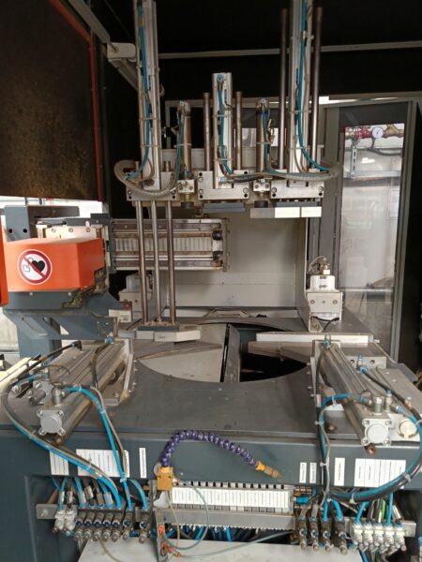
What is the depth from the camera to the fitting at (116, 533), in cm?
99.7
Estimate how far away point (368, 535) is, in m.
0.996
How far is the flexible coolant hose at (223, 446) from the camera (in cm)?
92.1
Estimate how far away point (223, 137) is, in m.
1.104
